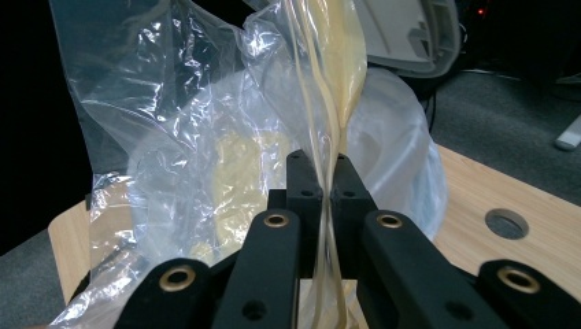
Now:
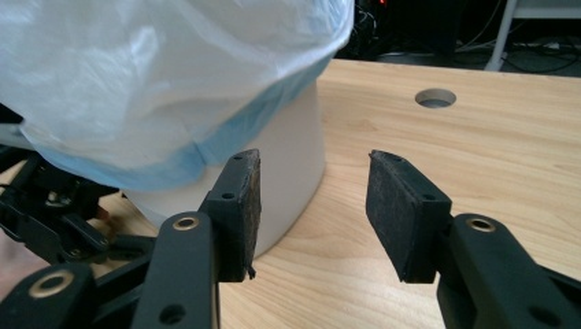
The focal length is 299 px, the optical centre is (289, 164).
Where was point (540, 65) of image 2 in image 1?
out of view
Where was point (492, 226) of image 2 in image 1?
on the gripper
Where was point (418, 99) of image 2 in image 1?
[488, 216]
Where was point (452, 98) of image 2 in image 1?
[524, 226]
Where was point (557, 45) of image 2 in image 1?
out of view
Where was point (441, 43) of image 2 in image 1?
[539, 73]
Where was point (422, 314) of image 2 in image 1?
out of view
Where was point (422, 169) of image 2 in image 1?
hidden
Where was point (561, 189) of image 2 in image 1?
out of view
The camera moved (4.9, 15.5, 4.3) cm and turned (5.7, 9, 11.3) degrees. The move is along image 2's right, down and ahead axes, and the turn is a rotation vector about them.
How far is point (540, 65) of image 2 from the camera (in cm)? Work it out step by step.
Same point in image 1: out of view, so can't triangulate
Depth ~ 143.8 cm
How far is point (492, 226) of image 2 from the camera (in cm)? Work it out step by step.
Same point in image 1: it moves with the camera, so can't triangulate
Depth ~ 6.8 cm
